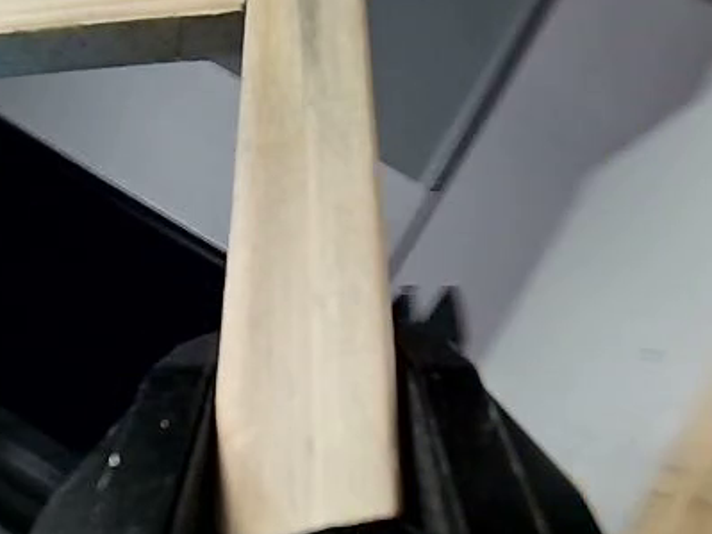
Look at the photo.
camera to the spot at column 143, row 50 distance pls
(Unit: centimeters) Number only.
11.9
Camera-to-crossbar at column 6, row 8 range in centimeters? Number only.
11.7
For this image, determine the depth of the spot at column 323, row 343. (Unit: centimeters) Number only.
7.1
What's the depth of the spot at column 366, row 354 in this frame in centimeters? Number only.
6.9
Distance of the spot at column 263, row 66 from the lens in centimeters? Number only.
9.8
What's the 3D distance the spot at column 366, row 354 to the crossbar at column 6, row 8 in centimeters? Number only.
11.1
